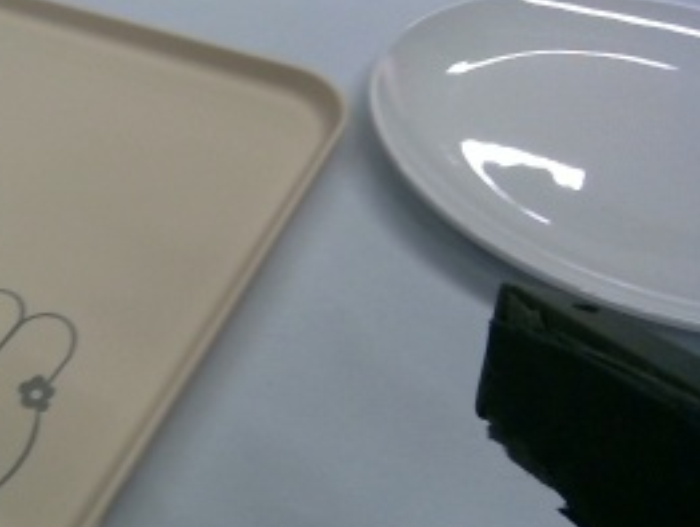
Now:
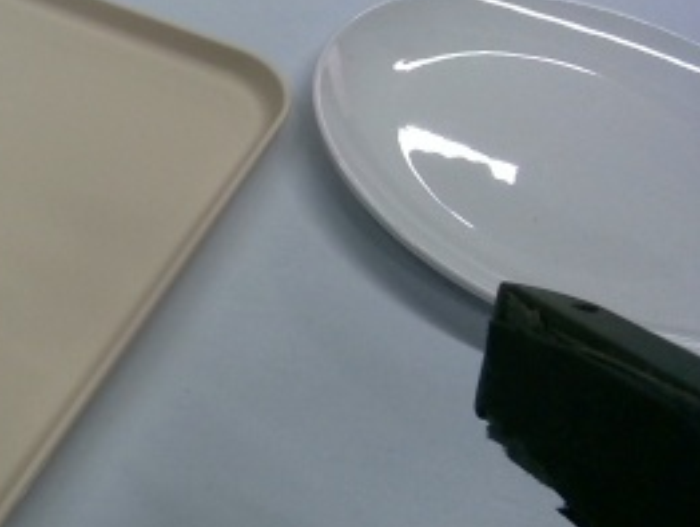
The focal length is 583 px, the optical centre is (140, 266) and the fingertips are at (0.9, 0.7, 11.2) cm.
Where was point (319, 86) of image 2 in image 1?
[375, 94]
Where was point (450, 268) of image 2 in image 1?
[521, 259]
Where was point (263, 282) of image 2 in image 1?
[333, 280]
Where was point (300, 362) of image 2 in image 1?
[374, 355]
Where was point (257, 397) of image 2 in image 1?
[335, 389]
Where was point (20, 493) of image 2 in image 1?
[122, 479]
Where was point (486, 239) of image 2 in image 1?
[560, 231]
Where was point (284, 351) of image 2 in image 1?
[358, 345]
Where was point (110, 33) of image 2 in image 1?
[170, 61]
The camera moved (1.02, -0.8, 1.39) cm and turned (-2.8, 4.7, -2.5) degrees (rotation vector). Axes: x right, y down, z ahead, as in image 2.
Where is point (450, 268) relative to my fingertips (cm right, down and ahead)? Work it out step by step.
In image 1: (521, 259)
Lens distortion: small
With the camera's turn undone = (521, 259) rotated by (2.8, -4.7, 2.5) degrees = (457, 246)
Disparity in y = 246 − 268 = -22 px
Pixels from centre = 246 − 266 = -20 px
Depth = (focal length × move down − pixels from centre × move ahead) ÷ disparity = (583 × (-0.8) − (-20) × 1.39) ÷ (-22) = (-466.4 − (-27.8)) ÷ (-22) = -438.6 ÷ (-22) = 19.9 cm
Right of the camera = (x − centre x) × depth ÷ focal length = (450 − 140) × 19.9 ÷ 583 = 10.6 cm
Down from the camera = (y − centre y) × depth ÷ focal length = (268 − 266) × 19.9 ÷ 583 = 0.1 cm
From the fingertips = (right, down, depth) − fingertips = (10.6, 0.1, 19.9) − (0.9, 0.7, 11.2) = (9.7, -0.6, 8.7) cm
If I closed now, would that point be between the fingertips? no
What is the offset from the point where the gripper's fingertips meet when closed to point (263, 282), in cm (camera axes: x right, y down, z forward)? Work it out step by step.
In image 1: (333, 280)
Lens distortion: small
With the camera's turn undone = (333, 280) rotated by (2.8, -4.7, 2.5) degrees = (281, 259)
Disparity in y = 259 − 282 = -23 px
Pixels from centre = 259 − 266 = -7 px
Depth = (focal length × move down − pixels from centre × move ahead) ÷ disparity = (583 × (-0.8) − (-7) × 1.39) ÷ (-23) = (-466.4 − (-9.73)) ÷ (-23) = -456.67 ÷ (-23) = 19.9 cm
Right of the camera = (x − centre x) × depth ÷ focal length = (263 − 140) × 19.9 ÷ 583 = 4.2 cm
Down from the camera = (y − centre y) × depth ÷ focal length = (282 − 266) × 19.9 ÷ 583 = 0.5 cm
From the fingertips = (right, down, depth) − fingertips = (4.2, 0.5, 19.9) − (0.9, 0.7, 11.2) = (3.3, -0.2, 8.7) cm
If I closed now, would that point be between the fingertips? no
